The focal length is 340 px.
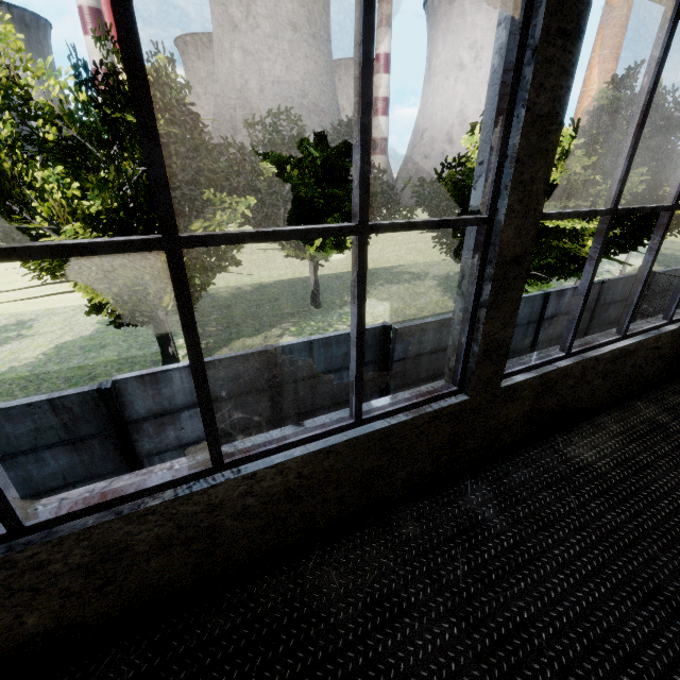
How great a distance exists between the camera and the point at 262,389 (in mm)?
7367

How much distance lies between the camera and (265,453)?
2.09 metres

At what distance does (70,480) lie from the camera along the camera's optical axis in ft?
20.5

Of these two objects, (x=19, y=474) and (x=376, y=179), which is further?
(x=376, y=179)

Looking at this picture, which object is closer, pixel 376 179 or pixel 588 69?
pixel 376 179

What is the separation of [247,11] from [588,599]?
77.1 meters

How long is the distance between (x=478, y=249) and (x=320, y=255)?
15.3 m

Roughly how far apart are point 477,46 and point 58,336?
9636cm

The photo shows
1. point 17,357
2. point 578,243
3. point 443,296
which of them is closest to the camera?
point 578,243

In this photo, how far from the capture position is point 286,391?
25.2 ft

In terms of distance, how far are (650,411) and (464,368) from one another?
3071mm

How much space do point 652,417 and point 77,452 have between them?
8633 millimetres

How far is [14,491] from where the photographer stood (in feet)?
5.26

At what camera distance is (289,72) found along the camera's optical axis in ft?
189

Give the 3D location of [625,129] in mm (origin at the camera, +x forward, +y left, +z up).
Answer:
(16234, -13622, 10070)

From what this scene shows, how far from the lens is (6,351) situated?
15117 millimetres

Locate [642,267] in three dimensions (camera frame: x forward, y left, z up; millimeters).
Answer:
(3297, -2931, 706)

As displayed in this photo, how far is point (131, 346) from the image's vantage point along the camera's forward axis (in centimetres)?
1548

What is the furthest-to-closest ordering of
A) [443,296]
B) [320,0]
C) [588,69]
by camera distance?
[320,0], [588,69], [443,296]

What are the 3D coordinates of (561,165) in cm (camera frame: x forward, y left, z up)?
(1034, -674, 532)

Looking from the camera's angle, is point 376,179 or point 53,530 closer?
point 53,530

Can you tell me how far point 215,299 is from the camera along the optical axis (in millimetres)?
21531

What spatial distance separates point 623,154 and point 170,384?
695cm
